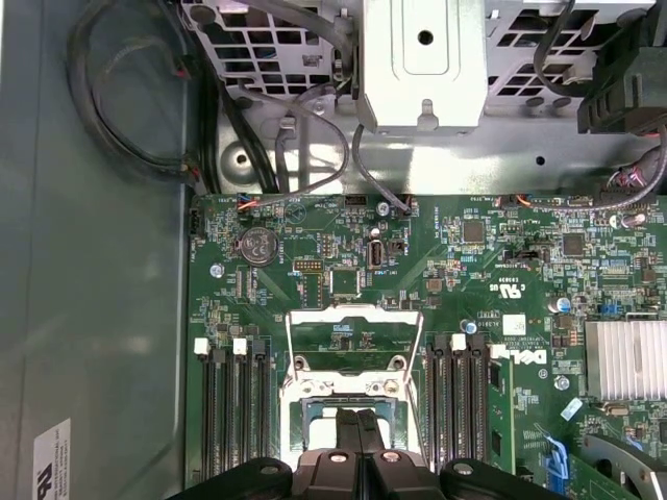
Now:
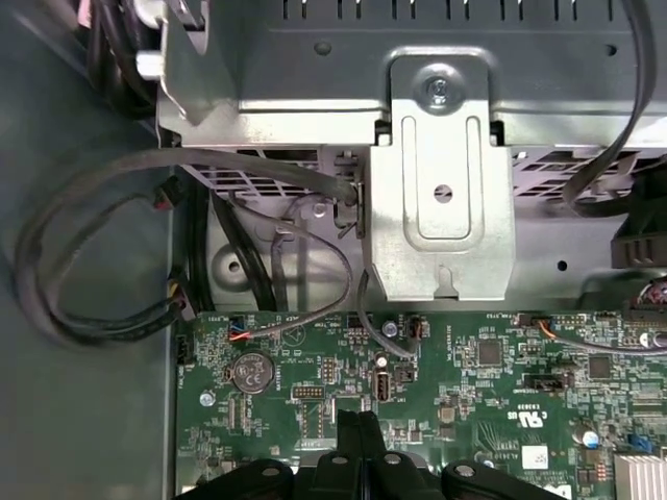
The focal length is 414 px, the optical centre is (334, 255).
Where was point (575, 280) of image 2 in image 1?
[552, 174]
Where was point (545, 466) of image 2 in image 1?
[523, 332]
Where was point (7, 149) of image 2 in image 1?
out of view
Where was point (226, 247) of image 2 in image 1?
[234, 143]
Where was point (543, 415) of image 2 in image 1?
[521, 287]
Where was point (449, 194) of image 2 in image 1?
[431, 37]
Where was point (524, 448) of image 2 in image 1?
[505, 316]
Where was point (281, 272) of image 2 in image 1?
[284, 164]
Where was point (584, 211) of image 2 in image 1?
[554, 88]
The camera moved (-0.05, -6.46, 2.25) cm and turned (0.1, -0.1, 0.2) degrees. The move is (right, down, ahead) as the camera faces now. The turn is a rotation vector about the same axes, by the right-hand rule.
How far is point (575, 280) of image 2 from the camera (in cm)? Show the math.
Match in image 1: (552, 174)
Lens distortion: small
Without the rotation = (552, 174) rotated by (-0.1, 0.1, -0.2) degrees = (553, 174)
Disparity in y = 174 - 280 = -106 px
Pixels from centre = 174 - 255 = -81 px
Depth = (focal length * move down - pixels from centre * move ahead) / disparity = (414 * (-6.46) - (-81) * 2.25) / (-106) = (-2674.44 - (-182.25)) / (-106) = -2492.19 / (-106) = 23.5 cm
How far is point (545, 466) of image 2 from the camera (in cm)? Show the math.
Match in image 1: (523, 332)
Lens distortion: small
Without the rotation = (523, 332) rotated by (-0.1, 0.1, -0.2) degrees = (524, 332)
Disparity in y = 332 - 466 = -134 px
Pixels from centre = 332 - 255 = 77 px
Depth = (focal length * move down - pixels from centre * move ahead) / disparity = (414 * (-6.46) - 77 * 2.25) / (-134) = (-2674.44 - 173.25) / (-134) = -2847.69 / (-134) = 21.3 cm
